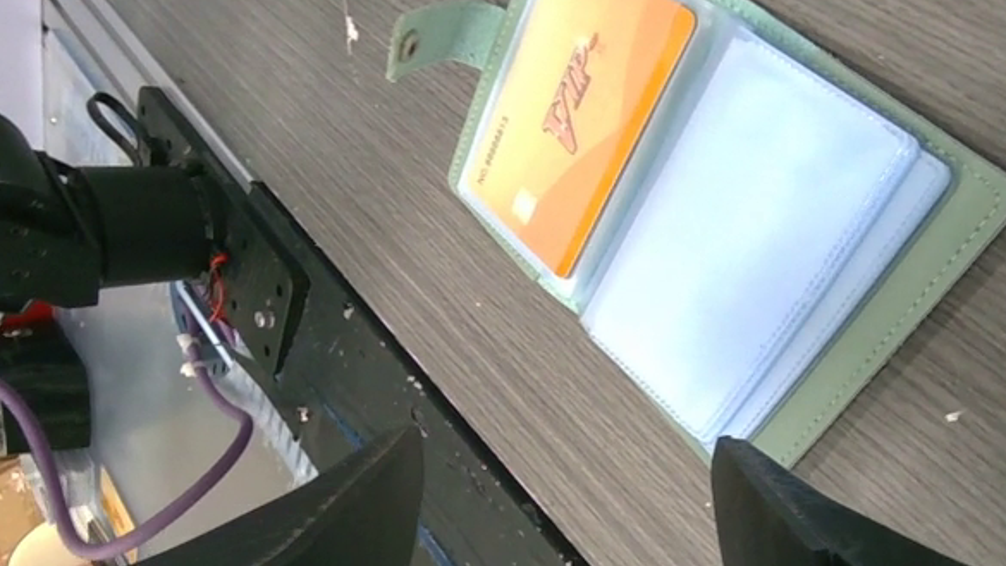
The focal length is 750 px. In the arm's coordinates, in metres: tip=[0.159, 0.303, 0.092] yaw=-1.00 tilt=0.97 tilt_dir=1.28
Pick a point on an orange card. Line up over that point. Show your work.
Orange card: at (609, 28)
Where the gripper would land: (736, 393)
Offset right in the picture ≈ -0.044 m
Offset up in the picture ≈ 0.096 m
Picture right, in the arm's axes = (cos(yaw), sin(yaw)) = (cos(-1.00), sin(-1.00)) = (0.540, -0.841)
Picture up, in the arm's axes = (-sin(yaw), cos(yaw)) = (0.841, 0.540)
Move = offset right * picture right + offset up * picture up = -0.044 * (0.540, -0.841) + 0.096 * (0.841, 0.540) = (0.057, 0.089) m
New position = tip + move = (0.159, 0.303) + (0.057, 0.089) = (0.216, 0.392) m
Length of the move = sqrt(0.057^2 + 0.089^2) = 0.106 m
Lined up to begin with (within 0.02 m)? 0.106 >= 0.02, so no
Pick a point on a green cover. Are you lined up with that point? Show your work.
Green cover: at (456, 31)
Where the gripper would land: (736, 393)
Offset right in the picture ≈ -0.106 m
Offset up in the picture ≈ 0.104 m
Picture right, in the arm's axes = (cos(yaw), sin(yaw)) = (cos(-1.00), sin(-1.00)) = (0.540, -0.841)
Picture up, in the arm's axes = (-sin(yaw), cos(yaw)) = (0.841, 0.540)
Move = offset right * picture right + offset up * picture up = -0.106 * (0.540, -0.841) + 0.104 * (0.841, 0.540) = (0.030, 0.145) m
New position = tip + move = (0.159, 0.303) + (0.030, 0.145) = (0.189, 0.448) m
Length of the move = sqrt(0.030^2 + 0.145^2) = 0.148 m
Lined up (within 0.02 m)? 0.148 >= 0.02, so no
